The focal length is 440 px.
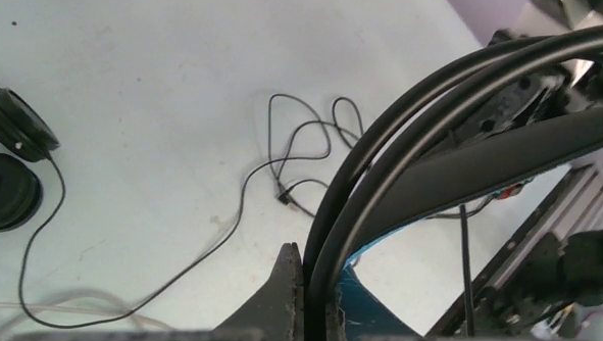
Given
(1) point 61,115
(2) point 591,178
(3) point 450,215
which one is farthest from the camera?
(2) point 591,178

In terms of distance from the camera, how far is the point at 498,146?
121mm

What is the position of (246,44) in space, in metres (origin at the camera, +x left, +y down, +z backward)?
(0.073, -0.169, -0.608)

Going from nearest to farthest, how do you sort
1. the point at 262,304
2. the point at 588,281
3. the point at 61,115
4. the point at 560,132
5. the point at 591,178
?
the point at 262,304, the point at 560,132, the point at 61,115, the point at 588,281, the point at 591,178

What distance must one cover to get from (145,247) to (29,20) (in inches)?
11.20

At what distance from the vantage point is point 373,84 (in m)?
0.668

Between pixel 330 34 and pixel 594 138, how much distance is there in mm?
594

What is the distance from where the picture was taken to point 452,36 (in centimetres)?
78.6

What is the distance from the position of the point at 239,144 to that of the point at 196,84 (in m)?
0.092

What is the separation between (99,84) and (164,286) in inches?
9.40

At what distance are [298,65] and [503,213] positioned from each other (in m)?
0.389

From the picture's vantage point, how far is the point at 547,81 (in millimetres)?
255

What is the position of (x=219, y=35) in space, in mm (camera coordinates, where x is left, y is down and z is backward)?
(106, -177, -596)

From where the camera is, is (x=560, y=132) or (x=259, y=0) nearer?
(x=560, y=132)

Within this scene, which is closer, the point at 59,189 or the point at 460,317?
the point at 59,189

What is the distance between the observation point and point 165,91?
0.536 meters

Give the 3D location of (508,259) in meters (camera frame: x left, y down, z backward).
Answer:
(-0.311, 0.133, -0.632)

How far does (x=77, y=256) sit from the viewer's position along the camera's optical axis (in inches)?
16.99

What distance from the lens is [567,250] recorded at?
1.807ft

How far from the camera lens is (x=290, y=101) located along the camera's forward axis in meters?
0.598

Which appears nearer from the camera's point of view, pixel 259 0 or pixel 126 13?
pixel 126 13

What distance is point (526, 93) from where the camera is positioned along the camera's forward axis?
0.259 metres

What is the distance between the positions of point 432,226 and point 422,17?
0.382 m
